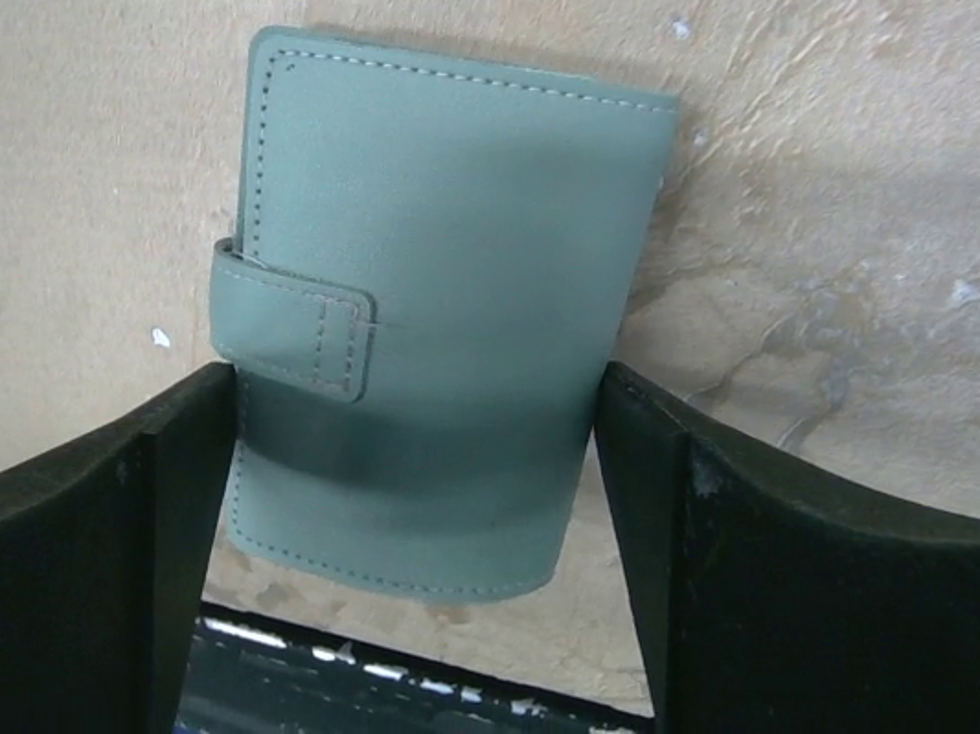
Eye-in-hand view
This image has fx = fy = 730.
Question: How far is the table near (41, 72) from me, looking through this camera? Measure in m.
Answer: 0.168 meters.

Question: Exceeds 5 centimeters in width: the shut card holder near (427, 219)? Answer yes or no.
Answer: Yes.

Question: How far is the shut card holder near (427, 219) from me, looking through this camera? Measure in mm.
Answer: 125 millimeters.

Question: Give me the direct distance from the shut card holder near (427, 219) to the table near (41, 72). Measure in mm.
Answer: 108 millimeters.

